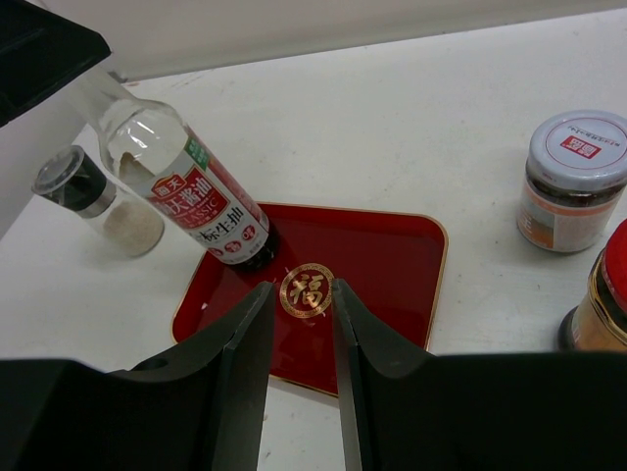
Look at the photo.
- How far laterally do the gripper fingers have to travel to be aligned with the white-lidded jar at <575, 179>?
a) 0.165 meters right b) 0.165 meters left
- a
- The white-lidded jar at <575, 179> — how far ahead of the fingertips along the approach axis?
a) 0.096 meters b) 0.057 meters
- a
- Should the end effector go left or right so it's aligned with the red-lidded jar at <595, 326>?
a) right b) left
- a
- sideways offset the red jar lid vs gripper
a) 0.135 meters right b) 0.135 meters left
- a
